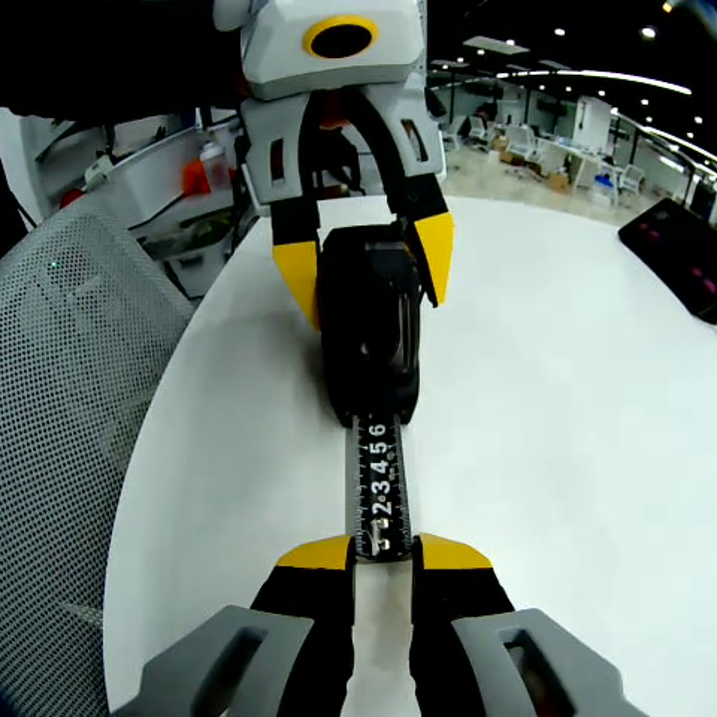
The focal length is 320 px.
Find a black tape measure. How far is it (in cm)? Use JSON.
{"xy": [383, 516], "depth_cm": 12.4}
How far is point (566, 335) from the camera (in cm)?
20.7
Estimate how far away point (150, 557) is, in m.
0.112
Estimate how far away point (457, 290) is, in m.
0.238
